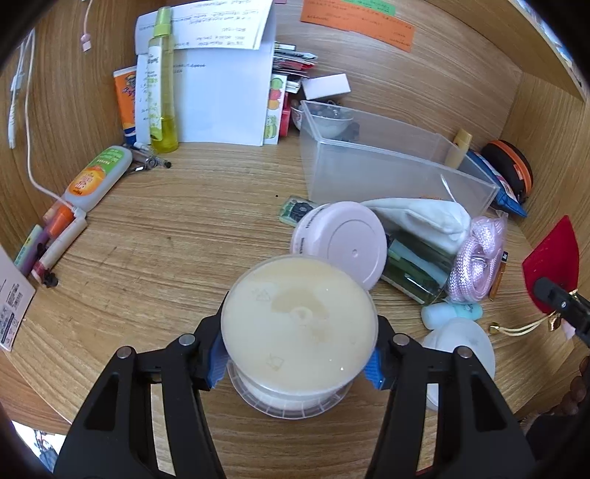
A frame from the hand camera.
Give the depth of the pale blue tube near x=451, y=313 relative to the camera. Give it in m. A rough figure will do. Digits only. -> 0.14
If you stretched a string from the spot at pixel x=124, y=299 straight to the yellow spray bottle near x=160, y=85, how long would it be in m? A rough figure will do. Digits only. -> 0.25
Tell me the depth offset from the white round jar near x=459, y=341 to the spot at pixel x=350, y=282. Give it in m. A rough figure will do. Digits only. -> -0.02
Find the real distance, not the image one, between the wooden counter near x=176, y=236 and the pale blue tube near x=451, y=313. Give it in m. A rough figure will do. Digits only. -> 0.23
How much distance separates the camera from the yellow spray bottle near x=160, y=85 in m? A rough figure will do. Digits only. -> 0.20
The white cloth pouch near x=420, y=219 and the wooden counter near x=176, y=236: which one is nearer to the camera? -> white cloth pouch
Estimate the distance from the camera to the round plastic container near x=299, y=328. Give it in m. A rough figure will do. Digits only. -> 0.07
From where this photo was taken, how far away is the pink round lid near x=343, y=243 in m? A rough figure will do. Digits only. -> 0.12
